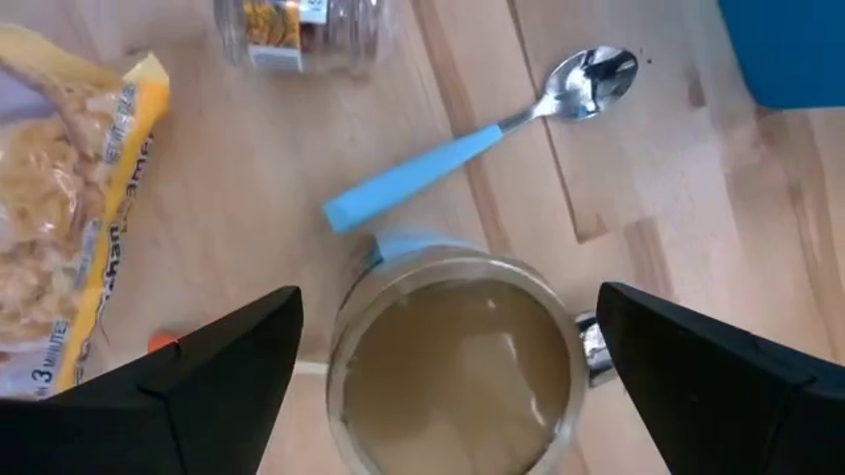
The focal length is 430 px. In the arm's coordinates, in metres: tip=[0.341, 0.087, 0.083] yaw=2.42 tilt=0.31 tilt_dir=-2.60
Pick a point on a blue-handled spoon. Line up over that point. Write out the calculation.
Blue-handled spoon: at (461, 145)
Where the gripper would land: (462, 307)
Offset right in the image ≈ 0.015 m
Offset up in the image ≈ 0.052 m
Image right, in the arm's axes = (cos(yaw), sin(yaw)) = (cos(2.42), sin(2.42)) = (-0.751, 0.661)
Image up, in the arm's axes = (-sin(yaw), cos(yaw)) = (-0.661, -0.751)
Move = offset right × image right + offset up × image up = 0.015 × (-0.751, 0.661) + 0.052 × (-0.661, -0.751) = (-0.046, -0.029) m
Target = tip + move = (0.341, 0.087) + (-0.046, -0.029) = (0.295, 0.058) m
Length of the move = √((-0.046)² + (-0.029)²) = 0.054 m
Lined up to begin with (within 0.02 m)? 0.054 ≥ 0.02, so no
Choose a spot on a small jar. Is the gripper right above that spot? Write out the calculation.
Small jar: at (303, 27)
Where the gripper would land: (462, 307)
Offset right in the image ≈ -0.047 m
Offset up in the image ≈ 0.089 m
Image right, in the arm's axes = (cos(yaw), sin(yaw)) = (cos(2.42), sin(2.42)) = (-0.751, 0.661)
Image up, in the arm's axes = (-sin(yaw), cos(yaw)) = (-0.661, -0.751)
Move = offset right × image right + offset up × image up = -0.047 × (-0.751, 0.661) + 0.089 × (-0.661, -0.751) = (-0.024, -0.098) m
Target = tip + move = (0.341, 0.087) + (-0.024, -0.098) = (0.317, -0.011) m
Length of the move = √((-0.024)² + (-0.098)²) = 0.101 m
Lined up (within 0.02 m)? 0.101 ≥ 0.02, so no
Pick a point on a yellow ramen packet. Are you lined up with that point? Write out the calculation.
Yellow ramen packet: at (66, 198)
Where the gripper would land: (462, 307)
Offset right in the image ≈ -0.127 m
Offset up in the image ≈ 0.028 m
Image right, in the arm's axes = (cos(yaw), sin(yaw)) = (cos(2.42), sin(2.42)) = (-0.751, 0.661)
Image up, in the arm's axes = (-sin(yaw), cos(yaw)) = (-0.661, -0.751)
Move = offset right × image right + offset up × image up = -0.127 × (-0.751, 0.661) + 0.028 × (-0.661, -0.751) = (0.077, -0.105) m
Target = tip + move = (0.341, 0.087) + (0.077, -0.105) = (0.418, -0.018) m
Length of the move = √(0.077² + (-0.105)²) = 0.130 m
Lined up (within 0.02 m)? 0.130 ≥ 0.02, so no
